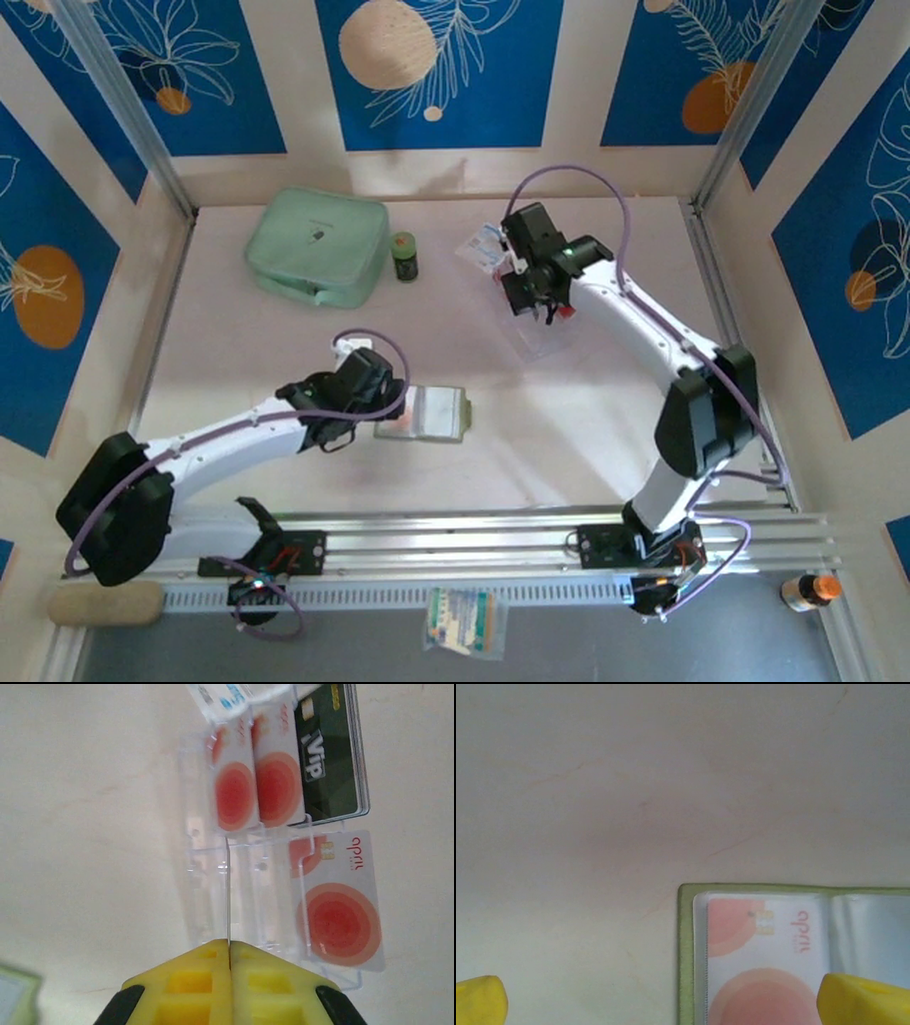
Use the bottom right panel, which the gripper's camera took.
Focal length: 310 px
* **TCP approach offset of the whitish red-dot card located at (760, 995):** 3.5cm
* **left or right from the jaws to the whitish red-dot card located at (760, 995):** right
